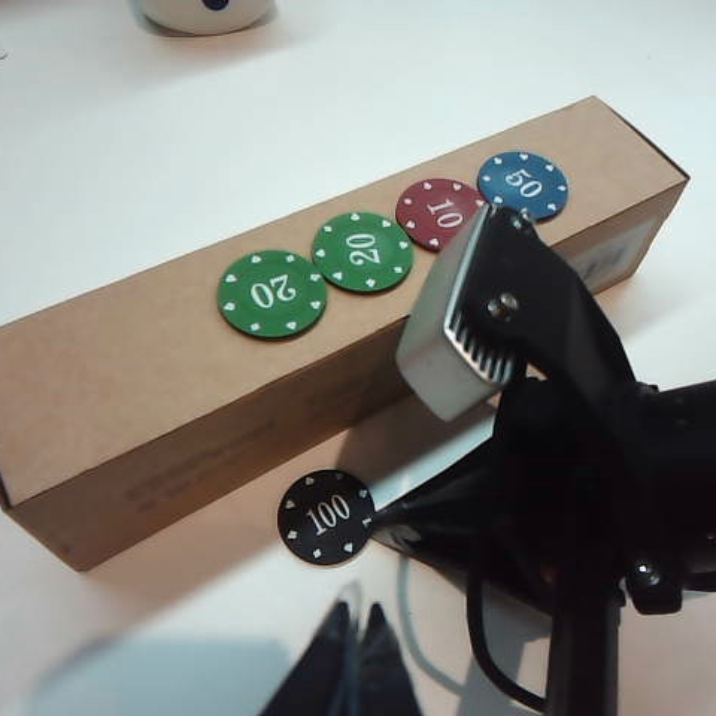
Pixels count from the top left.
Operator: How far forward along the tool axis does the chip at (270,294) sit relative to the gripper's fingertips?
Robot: 0.156 m
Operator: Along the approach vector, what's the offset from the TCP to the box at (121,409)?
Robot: 0.115 m
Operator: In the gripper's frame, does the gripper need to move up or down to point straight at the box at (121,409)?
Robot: down
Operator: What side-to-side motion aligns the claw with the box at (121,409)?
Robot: 0.086 m left
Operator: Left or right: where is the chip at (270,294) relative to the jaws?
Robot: left
